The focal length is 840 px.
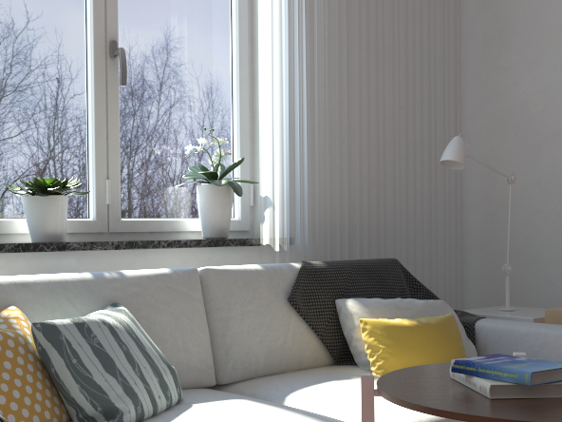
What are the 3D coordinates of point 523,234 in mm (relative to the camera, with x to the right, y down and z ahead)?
(1161, 114, 4127)

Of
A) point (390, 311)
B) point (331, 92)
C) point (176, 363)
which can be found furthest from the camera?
point (331, 92)

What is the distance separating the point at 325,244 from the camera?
3.63 meters

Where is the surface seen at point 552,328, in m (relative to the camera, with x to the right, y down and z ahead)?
(0.98, 0.43, 3.11)

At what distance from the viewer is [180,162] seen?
11.5 ft

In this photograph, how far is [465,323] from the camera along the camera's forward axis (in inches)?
132

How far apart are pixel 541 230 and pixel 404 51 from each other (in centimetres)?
106

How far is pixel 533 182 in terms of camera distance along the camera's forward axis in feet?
13.4

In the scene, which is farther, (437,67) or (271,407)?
(437,67)

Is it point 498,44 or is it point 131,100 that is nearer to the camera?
point 131,100

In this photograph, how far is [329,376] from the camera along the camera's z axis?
286 centimetres

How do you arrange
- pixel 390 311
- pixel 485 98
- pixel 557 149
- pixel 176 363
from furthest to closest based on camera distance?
pixel 485 98, pixel 557 149, pixel 390 311, pixel 176 363

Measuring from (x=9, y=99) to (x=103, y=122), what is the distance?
0.37 metres

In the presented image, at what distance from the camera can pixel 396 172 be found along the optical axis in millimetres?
3936

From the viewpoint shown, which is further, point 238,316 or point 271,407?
point 238,316

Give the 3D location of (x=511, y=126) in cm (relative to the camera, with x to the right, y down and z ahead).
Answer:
(111, -41, 419)

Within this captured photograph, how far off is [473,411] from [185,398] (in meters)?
1.30

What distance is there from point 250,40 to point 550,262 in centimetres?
174

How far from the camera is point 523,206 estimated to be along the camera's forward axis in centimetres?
413

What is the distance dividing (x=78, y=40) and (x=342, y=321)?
4.81 feet

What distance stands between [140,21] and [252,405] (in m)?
1.73

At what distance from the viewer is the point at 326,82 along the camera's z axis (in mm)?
3643

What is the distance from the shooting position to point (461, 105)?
4400 millimetres
